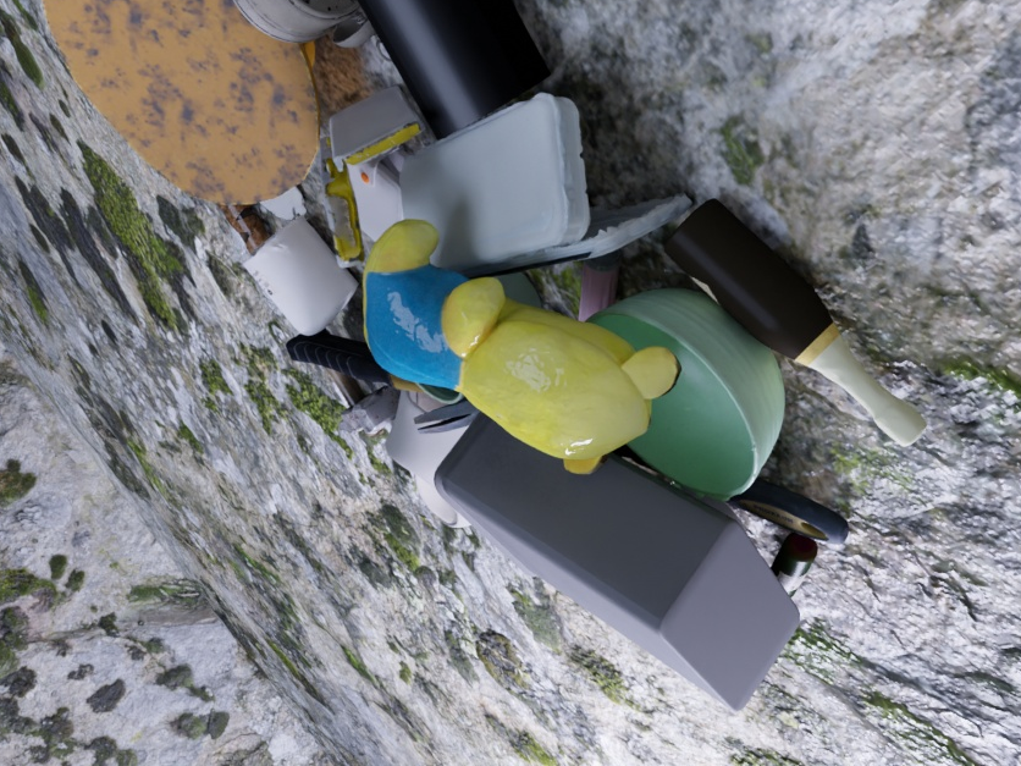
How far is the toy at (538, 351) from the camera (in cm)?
72.8
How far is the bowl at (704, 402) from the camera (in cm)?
74.0
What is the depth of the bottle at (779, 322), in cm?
67.1
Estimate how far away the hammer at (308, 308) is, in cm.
121.6
